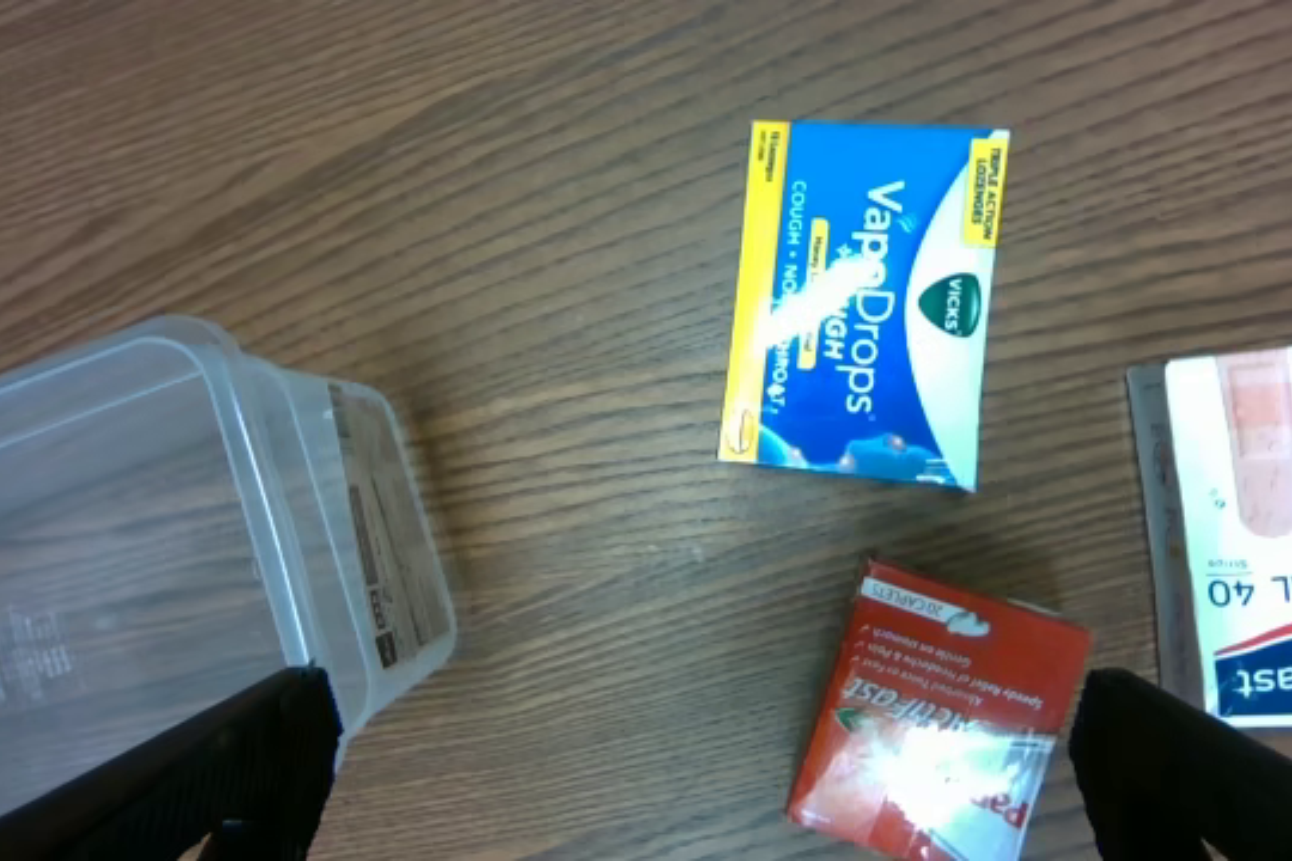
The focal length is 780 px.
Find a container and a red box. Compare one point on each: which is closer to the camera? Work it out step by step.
Container: at (187, 546), depth ≈ 31.0 cm
Red box: at (958, 668), depth ≈ 23.4 cm
Depths: 23.4 < 31.0
Answer: red box
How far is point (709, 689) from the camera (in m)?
0.28
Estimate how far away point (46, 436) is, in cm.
25.2
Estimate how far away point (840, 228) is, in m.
0.24
